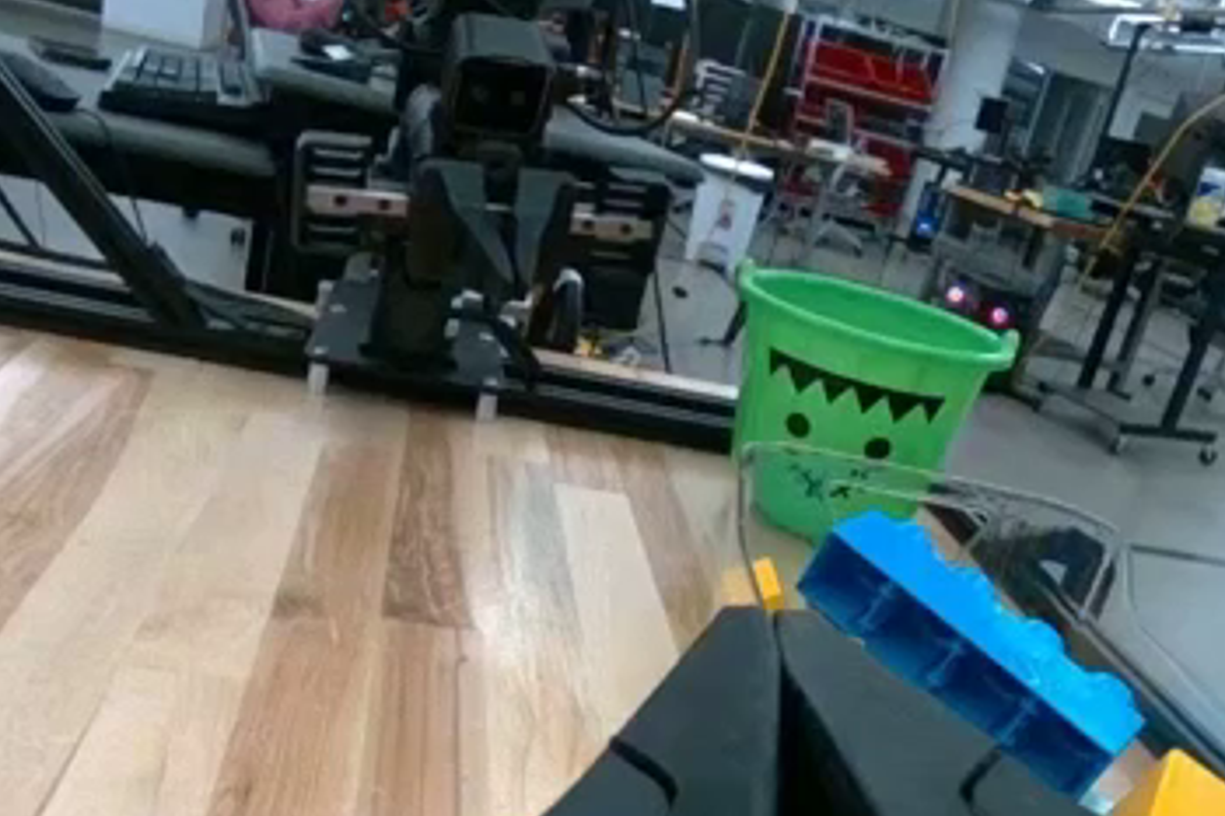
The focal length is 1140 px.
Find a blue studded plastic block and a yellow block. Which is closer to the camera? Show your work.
Blue studded plastic block: pixel (911, 600), depth ≈ 42.2 cm
Yellow block: pixel (1181, 810), depth ≈ 35.2 cm
Depths: 35.2 < 42.2
Answer: yellow block
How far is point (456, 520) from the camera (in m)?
0.59
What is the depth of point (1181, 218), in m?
4.99
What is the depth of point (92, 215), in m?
0.67
